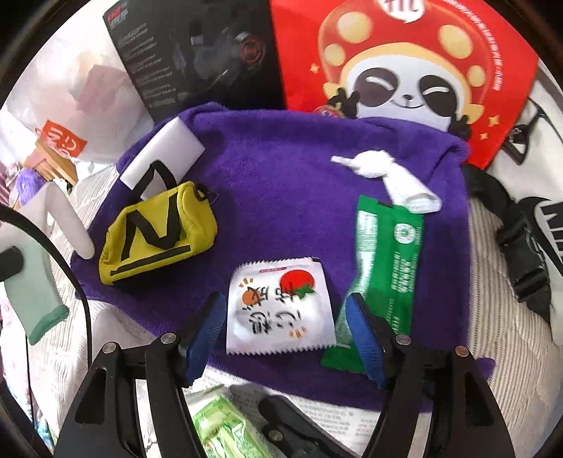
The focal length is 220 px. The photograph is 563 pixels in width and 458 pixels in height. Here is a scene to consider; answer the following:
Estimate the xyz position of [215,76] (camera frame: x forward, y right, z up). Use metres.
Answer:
(0.175, -0.074, 0.172)

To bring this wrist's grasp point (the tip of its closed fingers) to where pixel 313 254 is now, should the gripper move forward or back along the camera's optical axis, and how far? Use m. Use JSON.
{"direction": "forward", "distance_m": 0.024}

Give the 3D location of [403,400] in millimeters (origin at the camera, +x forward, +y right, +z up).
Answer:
(43, 34, -47)

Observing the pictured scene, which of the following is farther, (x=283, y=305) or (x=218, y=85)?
(x=218, y=85)

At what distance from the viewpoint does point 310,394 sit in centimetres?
9.5

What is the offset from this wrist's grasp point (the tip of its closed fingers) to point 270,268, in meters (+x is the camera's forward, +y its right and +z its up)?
(0.018, -0.011, 0.016)

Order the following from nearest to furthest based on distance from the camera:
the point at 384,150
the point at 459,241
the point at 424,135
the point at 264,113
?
the point at 459,241 < the point at 424,135 < the point at 384,150 < the point at 264,113

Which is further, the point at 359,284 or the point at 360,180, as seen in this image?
the point at 360,180

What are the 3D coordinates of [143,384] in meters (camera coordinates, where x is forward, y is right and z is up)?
(0.124, -0.121, -0.123)

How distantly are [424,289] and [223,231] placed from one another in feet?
0.523

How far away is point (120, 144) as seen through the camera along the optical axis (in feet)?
0.799

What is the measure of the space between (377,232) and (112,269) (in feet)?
0.680

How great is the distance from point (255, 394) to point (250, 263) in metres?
0.094

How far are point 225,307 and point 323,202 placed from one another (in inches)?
4.32

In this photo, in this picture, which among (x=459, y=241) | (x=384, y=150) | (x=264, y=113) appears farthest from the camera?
(x=264, y=113)

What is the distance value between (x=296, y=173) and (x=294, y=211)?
4.0 centimetres

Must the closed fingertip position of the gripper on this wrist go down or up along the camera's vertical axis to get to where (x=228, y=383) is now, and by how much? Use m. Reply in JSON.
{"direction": "down", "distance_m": 0.065}

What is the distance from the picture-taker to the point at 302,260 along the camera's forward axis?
0.492 feet

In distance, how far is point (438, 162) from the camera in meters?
0.148

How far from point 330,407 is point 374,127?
0.719 feet

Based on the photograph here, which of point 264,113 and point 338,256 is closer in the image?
point 338,256

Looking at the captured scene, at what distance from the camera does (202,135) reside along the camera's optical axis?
21.2 cm

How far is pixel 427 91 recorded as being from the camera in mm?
118

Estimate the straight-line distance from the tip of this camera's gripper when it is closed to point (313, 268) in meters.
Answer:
0.029

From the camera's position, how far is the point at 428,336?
107mm

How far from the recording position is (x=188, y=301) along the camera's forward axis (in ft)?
0.489

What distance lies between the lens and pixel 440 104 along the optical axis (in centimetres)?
12.2
